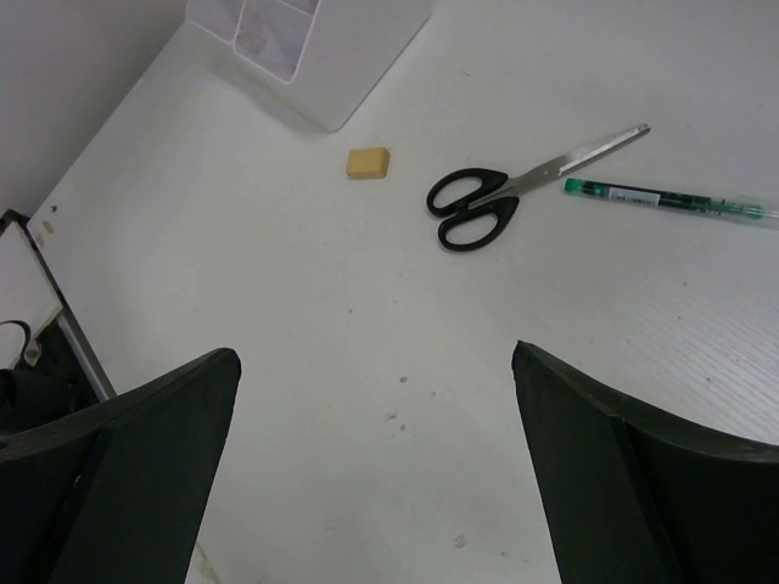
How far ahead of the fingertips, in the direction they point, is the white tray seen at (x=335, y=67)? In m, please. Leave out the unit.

0.307

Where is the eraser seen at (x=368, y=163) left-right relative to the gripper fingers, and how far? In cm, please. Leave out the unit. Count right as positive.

-1.3

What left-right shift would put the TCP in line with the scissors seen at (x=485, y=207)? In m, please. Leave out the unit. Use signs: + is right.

0.072

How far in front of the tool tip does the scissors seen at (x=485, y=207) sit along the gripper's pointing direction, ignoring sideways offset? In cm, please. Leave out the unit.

18.6

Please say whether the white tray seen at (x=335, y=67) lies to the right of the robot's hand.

nope

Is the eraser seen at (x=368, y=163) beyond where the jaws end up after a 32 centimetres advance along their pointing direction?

nope

